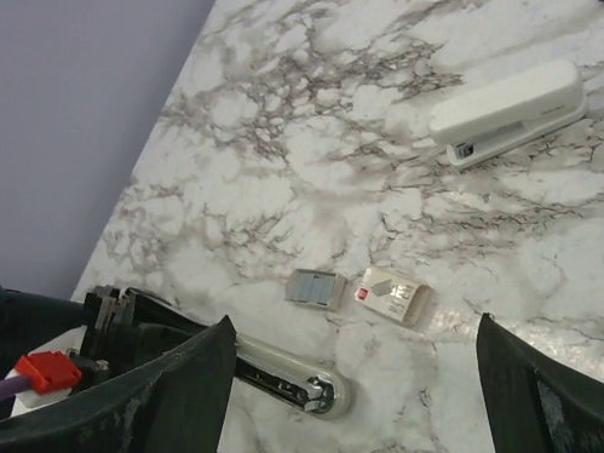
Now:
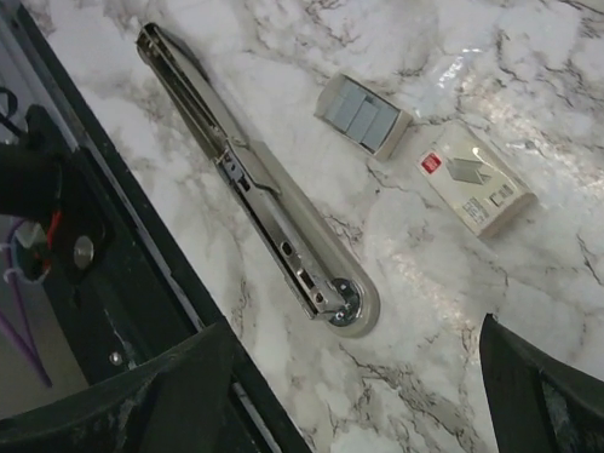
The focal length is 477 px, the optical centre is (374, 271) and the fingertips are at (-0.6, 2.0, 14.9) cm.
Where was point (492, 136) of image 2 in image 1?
[395, 267]
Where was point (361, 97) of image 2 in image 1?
[311, 277]
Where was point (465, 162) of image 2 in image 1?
[381, 284]
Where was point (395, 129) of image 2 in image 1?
[336, 286]
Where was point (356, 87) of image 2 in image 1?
[307, 274]
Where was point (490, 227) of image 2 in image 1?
[409, 314]
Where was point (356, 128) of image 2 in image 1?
[313, 296]
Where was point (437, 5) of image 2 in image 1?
[343, 214]
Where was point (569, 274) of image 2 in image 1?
[468, 323]
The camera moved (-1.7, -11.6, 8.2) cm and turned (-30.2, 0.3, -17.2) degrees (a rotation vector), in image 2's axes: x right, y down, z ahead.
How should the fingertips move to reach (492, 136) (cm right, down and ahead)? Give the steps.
Same point in image 1: (395, 267)
Lens distortion: small
Corrected for the turn = (395, 267) rotated by (30.2, -0.3, 17.2) degrees = (438, 0)
Parallax in y = 0 − 136 = -136 px
Pixels from centre = 0 − 271 = -271 px
Depth = (focal length × move down − pixels from centre × move ahead) / parallax = (477 × (-11.6) − (-271) × 8.2) / (-136) = (-5533.2 − (-2222.2)) / (-136) = -3311 / (-136) = 24.3 cm
Right of the camera = (x − centre x) × depth / focal length = (492 − 374) × 24.3 / 477 = 6.0 cm
Down from the camera = (y − centre y) × depth / focal length = (136 − 271) × 24.3 / 477 = -6.9 cm
Offset = (right, down, depth) − fingertips = (6.0, -6.9, 24.3) − (-0.6, 2.0, 14.9) = (6.6, -8.9, 9.4) cm
Would closing now pinch that exact spot? no
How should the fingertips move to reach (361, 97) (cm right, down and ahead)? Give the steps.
Same point in image 1: (311, 277)
Lens distortion: small
Corrected for the turn = (311, 277) rotated by (30.2, -0.3, 17.2) degrees = (342, -19)
Parallax in y = -19 − 97 = -116 px
Pixels from centre = -19 − 271 = -290 px
Depth = (focal length × move down − pixels from centre × move ahead) / parallax = (477 × (-11.6) − (-290) × 8.2) / (-116) = (-5533.2 − (-2378)) / (-116) = -3155.2 / (-116) = 27.2 cm
Right of the camera = (x − centre x) × depth / focal length = (361 − 374) × 27.2 / 477 = -0.7 cm
Down from the camera = (y − centre y) × depth / focal length = (97 − 271) × 27.2 / 477 = -9.9 cm
Offset = (right, down, depth) − fingertips = (-0.7, -9.9, 27.2) − (-0.6, 2.0, 14.9) = (-0.1, -11.9, 12.3) cm
Would closing now pinch that exact spot? no
